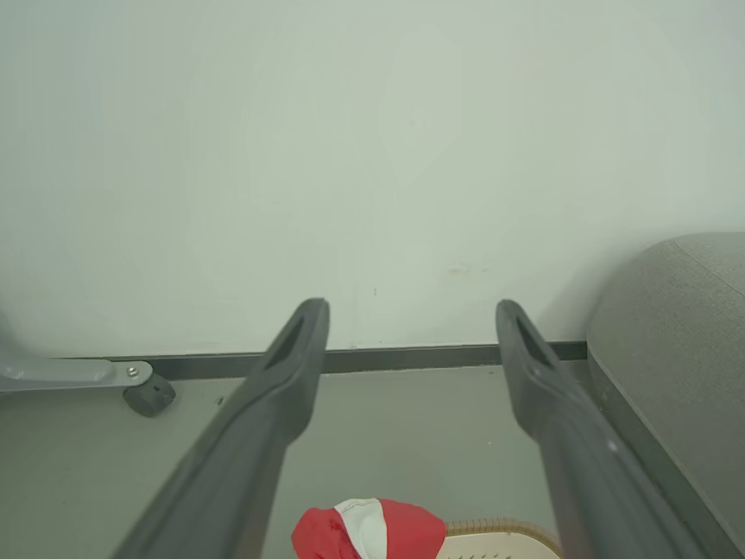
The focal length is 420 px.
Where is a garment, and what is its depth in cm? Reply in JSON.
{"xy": [366, 543], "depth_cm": 35.9}
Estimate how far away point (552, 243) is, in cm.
65.3
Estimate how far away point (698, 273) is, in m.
0.537
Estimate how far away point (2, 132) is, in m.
0.417
